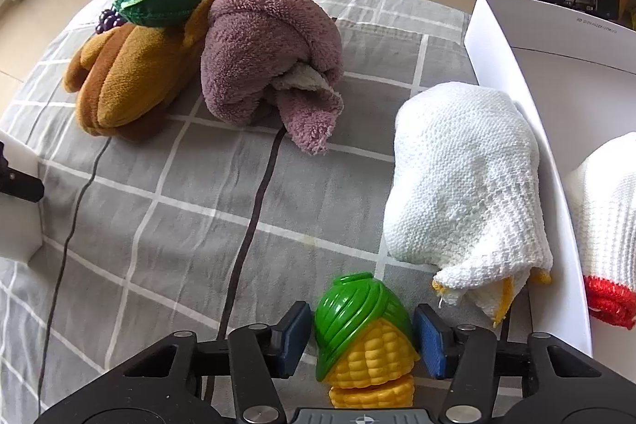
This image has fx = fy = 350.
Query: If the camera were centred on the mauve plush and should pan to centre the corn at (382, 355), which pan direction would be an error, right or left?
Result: left
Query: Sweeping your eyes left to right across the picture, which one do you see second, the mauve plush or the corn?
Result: the corn
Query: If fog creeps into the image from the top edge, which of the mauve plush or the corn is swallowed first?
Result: the mauve plush
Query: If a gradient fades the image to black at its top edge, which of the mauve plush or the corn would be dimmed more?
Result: the mauve plush
